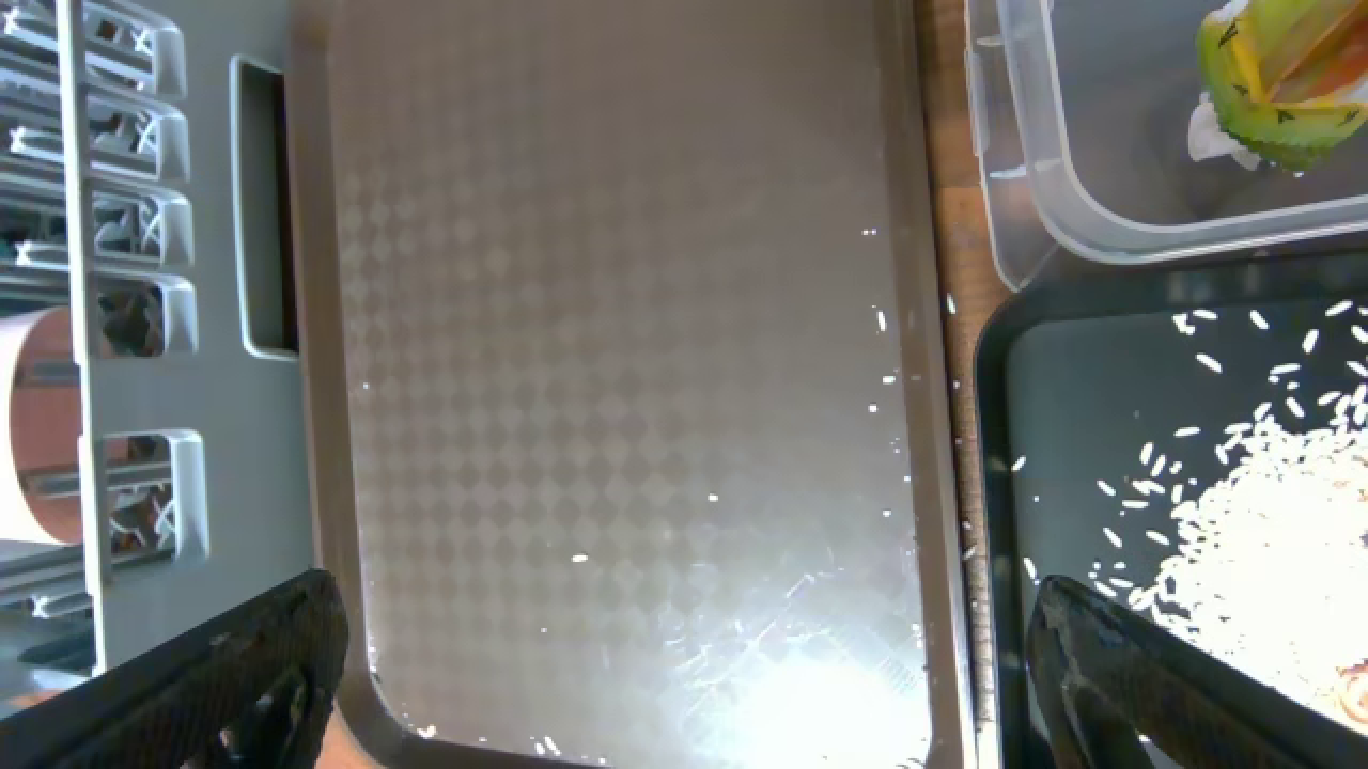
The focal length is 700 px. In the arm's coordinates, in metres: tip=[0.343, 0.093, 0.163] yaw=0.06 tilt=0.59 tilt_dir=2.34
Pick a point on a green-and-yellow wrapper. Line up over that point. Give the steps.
Green-and-yellow wrapper: pixel (1283, 67)
Spot straight below the gripper: (866, 481)
Offset right in the picture ≈ 0.107 m
Offset up in the picture ≈ 0.116 m
Picture right, in the arm's axes = (cos(yaw), sin(yaw)) = (cos(0.06), sin(0.06)) = (0.998, 0.060)
Picture up, in the arm's axes = (-sin(yaw), cos(yaw)) = (-0.060, 0.998)
Move = offset right · picture right + offset up · picture up = 0.107 · (0.998, 0.060) + 0.116 · (-0.060, 0.998) = (0.100, 0.122) m
Target = tip + move = (0.343, 0.093) + (0.100, 0.122) = (0.443, 0.215) m
Length of the move = √(0.100² + 0.122²) = 0.158 m
Lined up before the move (within 0.02 m)? 0.158 ≥ 0.02, so no
